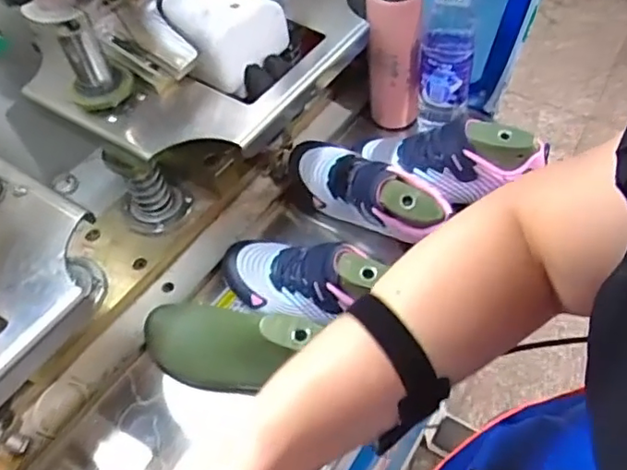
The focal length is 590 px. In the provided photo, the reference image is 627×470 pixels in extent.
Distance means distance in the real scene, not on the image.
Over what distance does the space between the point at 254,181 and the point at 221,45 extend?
225mm

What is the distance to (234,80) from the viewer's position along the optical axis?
59.2 centimetres

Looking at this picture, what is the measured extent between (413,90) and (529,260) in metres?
0.43

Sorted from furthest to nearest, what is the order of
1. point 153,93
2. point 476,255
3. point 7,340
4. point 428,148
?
point 428,148 → point 153,93 → point 7,340 → point 476,255

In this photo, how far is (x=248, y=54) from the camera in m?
0.59

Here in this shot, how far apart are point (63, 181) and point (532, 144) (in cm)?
56.9

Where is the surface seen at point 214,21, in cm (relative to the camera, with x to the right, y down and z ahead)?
(-9.1, -20.1, 56.2)

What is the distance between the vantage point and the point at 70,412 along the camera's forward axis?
0.59 meters

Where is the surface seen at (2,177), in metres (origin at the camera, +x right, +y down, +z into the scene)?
(-0.250, -0.048, 0.518)

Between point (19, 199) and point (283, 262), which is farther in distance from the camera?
point (283, 262)

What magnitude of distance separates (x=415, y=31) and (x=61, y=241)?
1.377 ft

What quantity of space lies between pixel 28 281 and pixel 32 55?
0.955 feet

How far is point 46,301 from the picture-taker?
1.465ft

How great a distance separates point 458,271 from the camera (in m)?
0.35

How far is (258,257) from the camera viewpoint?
63.3cm

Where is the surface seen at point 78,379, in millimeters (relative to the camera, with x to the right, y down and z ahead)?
(-223, 138, 614)

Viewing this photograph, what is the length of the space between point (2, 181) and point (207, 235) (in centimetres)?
23.7

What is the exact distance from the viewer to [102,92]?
0.55 m

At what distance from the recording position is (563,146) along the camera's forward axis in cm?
183.6

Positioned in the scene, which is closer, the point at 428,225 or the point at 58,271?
the point at 58,271

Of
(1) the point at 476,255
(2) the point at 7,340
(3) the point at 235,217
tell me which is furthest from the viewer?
(3) the point at 235,217

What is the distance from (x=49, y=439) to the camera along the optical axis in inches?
23.14

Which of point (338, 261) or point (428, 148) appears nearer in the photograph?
point (338, 261)
